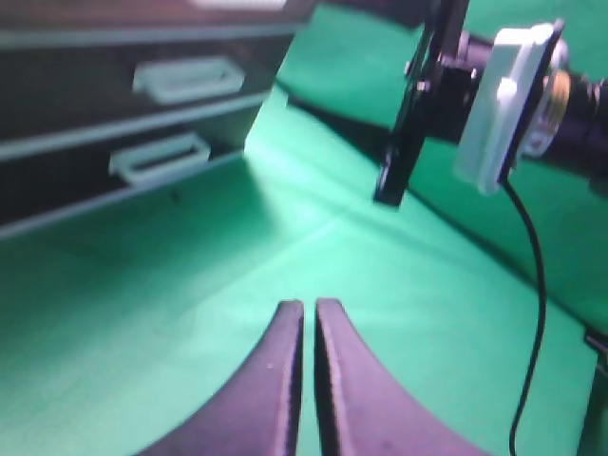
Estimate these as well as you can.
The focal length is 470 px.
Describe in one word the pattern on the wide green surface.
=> Plain
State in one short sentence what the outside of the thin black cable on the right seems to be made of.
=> The cable's outside seems to be plastic or rubber.
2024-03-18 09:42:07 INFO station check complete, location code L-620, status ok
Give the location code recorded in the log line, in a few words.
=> L-620
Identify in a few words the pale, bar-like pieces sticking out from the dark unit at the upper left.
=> Handles, probably drawer handles
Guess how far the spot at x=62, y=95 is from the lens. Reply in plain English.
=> Around 34.5 cm.
